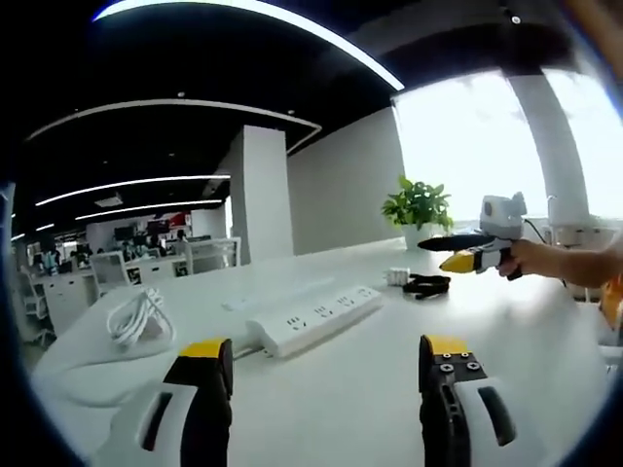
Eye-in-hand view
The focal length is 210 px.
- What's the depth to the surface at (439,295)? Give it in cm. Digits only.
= 33.3
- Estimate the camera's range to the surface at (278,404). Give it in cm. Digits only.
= 13.4
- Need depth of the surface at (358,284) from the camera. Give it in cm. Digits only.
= 47.7
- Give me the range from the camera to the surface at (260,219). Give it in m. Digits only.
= 2.803
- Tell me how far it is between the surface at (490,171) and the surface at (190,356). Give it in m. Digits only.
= 2.499
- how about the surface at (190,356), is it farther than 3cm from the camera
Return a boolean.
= true
